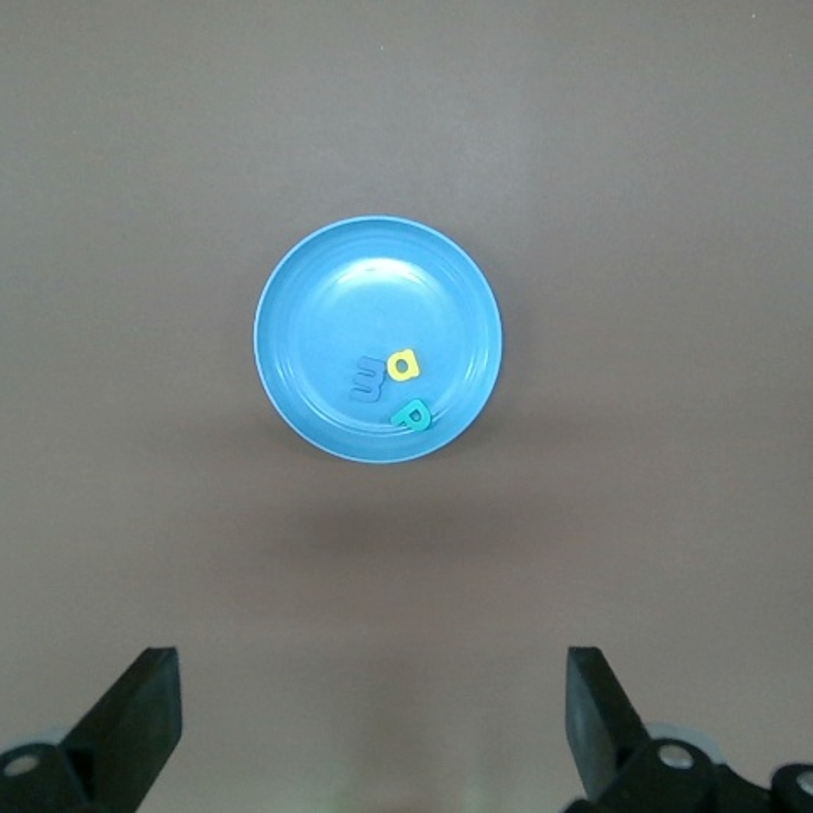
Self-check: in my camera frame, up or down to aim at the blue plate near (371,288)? Up
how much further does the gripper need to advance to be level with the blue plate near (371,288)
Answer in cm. About 38.3 cm
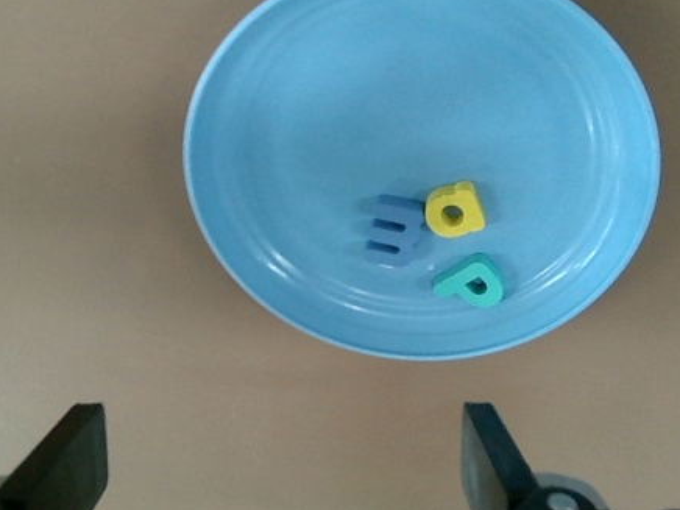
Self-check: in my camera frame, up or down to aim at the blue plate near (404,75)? Up
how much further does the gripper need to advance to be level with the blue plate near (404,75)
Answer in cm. About 9.6 cm
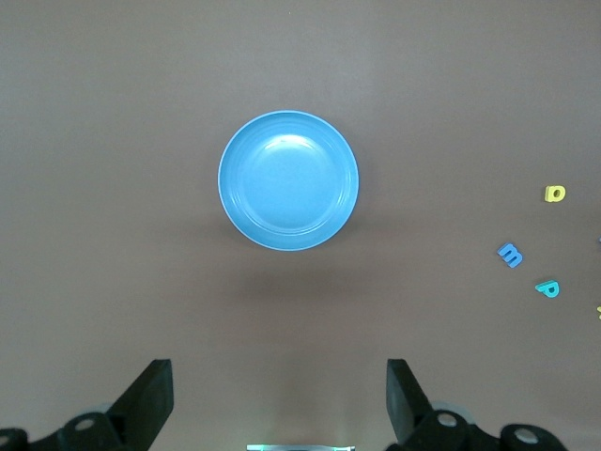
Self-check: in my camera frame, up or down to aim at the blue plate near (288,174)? Up
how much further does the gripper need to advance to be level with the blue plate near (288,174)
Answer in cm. About 37.5 cm
